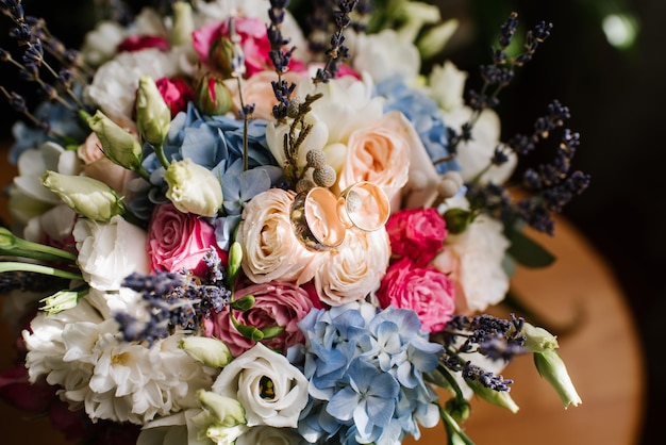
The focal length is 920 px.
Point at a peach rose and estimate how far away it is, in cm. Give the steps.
Position in the image: (273, 241)
Endpoints: (259, 194), (286, 281)
Size in the image = sqrt((286 - 259)**2 + (281 - 194)**2) = 91 px
Actual size ~ 3.9 cm
Distance = focal length * actual size / size in the image = 920 * 3.9 / 91 = 39.4 cm
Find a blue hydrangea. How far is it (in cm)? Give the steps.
Position in the image: (212, 155)
Endpoints: (131, 184), (269, 150)
Size in the image = sqrt((269 - 131)**2 + (184 - 150)**2) = 142 px
Actual size ~ 6.3 cm
Distance = focal length * actual size / size in the image = 920 * 6.3 / 142 = 40.8 cm
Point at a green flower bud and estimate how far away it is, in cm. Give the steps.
Position in the image: (85, 195)
Endpoints: (43, 176), (123, 213)
Size in the image = sqrt((123 - 43)**2 + (213 - 176)**2) = 88 px
Actual size ~ 3.7 cm
Distance = focal length * actual size / size in the image = 920 * 3.7 / 88 = 38.7 cm
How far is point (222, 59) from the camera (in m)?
0.43
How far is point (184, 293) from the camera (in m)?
0.37
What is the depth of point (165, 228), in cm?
39.9
